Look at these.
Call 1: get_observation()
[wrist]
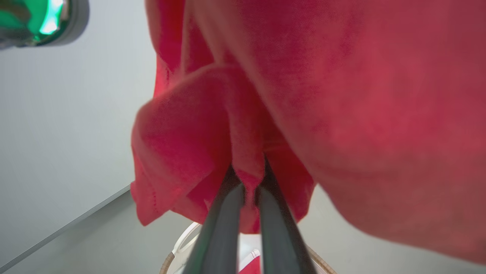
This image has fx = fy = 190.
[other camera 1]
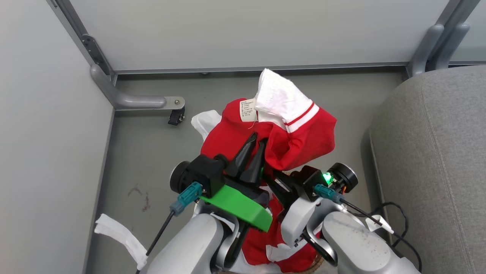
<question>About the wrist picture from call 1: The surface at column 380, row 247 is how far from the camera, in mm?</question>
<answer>The camera depth at the surface at column 380, row 247 is 459 millimeters.</answer>
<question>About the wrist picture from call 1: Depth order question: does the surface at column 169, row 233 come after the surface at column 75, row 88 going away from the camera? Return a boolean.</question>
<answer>True</answer>
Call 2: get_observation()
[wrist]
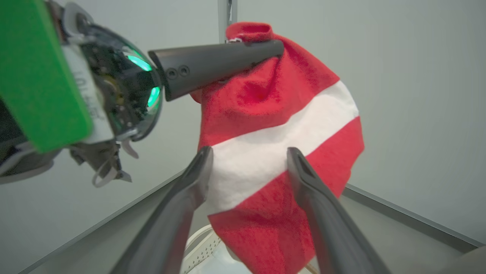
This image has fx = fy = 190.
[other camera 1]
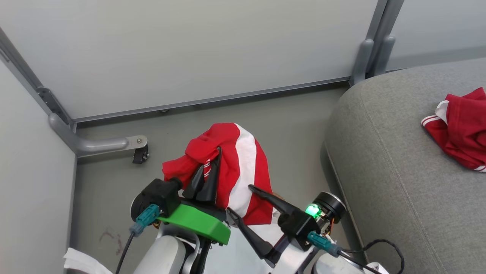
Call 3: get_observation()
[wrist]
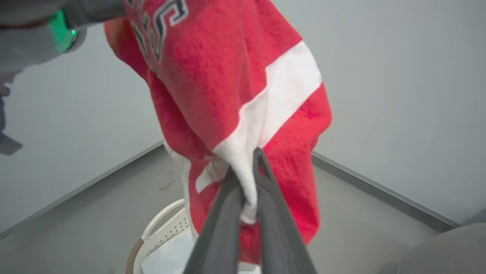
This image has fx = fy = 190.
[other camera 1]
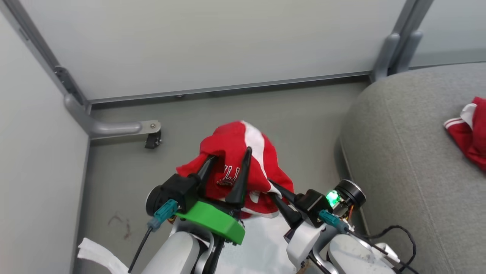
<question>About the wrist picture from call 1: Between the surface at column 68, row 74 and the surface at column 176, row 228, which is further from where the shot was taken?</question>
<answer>Of the surface at column 176, row 228 and the surface at column 68, row 74, the one sitting further away is the surface at column 176, row 228.</answer>
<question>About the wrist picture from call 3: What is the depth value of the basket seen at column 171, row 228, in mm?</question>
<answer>Looking through the camera, the basket seen at column 171, row 228 is about 411 millimeters away.</answer>
